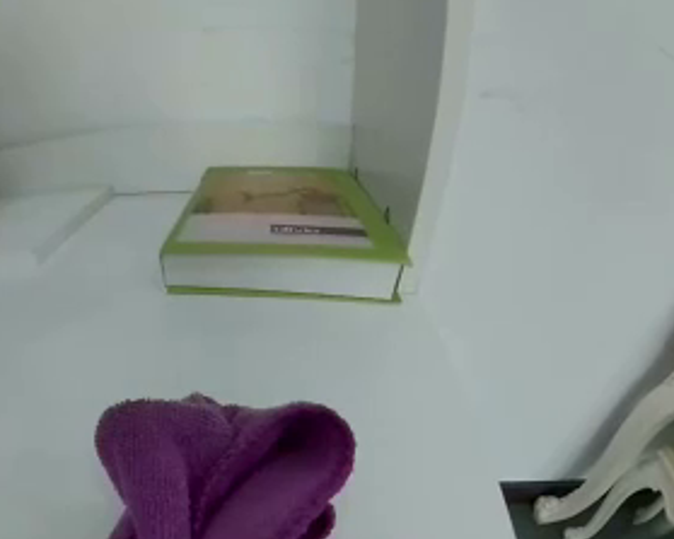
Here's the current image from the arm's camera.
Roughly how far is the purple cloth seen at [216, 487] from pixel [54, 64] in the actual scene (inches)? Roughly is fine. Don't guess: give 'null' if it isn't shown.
20 in.
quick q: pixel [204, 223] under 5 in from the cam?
No.
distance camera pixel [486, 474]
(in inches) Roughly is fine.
6 in.
